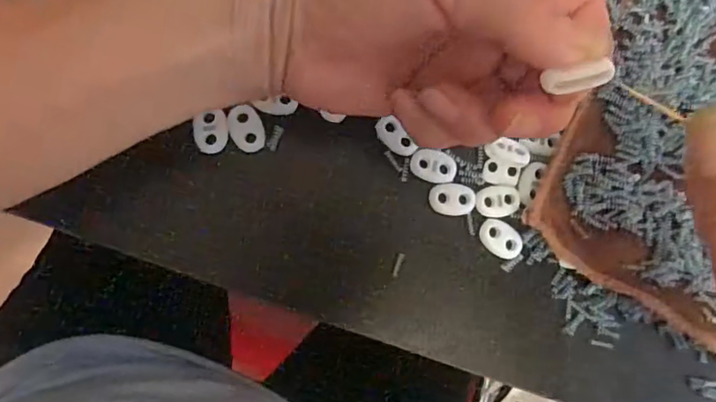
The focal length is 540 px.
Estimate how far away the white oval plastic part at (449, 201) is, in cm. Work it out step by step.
Edge pixels: (428, 199), (475, 199)
Actual size ≈ 2.3 cm
Size in pixels = 475 - 428 = 47 px
Distance from the camera = focal length · actual size / size in pixels = 540 · 2.3 / 47 = 26.4 cm
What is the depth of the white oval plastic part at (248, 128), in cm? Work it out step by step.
Edge pixels: (246, 104), (246, 153)
Actual size ≈ 2.3 cm
Size in pixels = 153 - 104 = 49 px
Distance from the camera = focal length · actual size / size in pixels = 540 · 2.3 / 49 = 25.3 cm
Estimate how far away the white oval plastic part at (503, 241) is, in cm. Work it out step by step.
Edge pixels: (481, 225), (520, 253)
Actual size ≈ 2.4 cm
Size in pixels = √((520 - 481)² + (253 - 225)²) = 48 px
Distance from the camera = focal length · actual size / size in pixels = 540 · 2.4 / 48 = 27.0 cm
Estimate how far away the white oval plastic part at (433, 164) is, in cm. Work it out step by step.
Edge pixels: (409, 166), (457, 166)
Actual size ≈ 2.3 cm
Size in pixels = 457 - 409 = 48 px
Distance from the camera = focal length · actual size / size in pixels = 540 · 2.3 / 48 = 25.9 cm
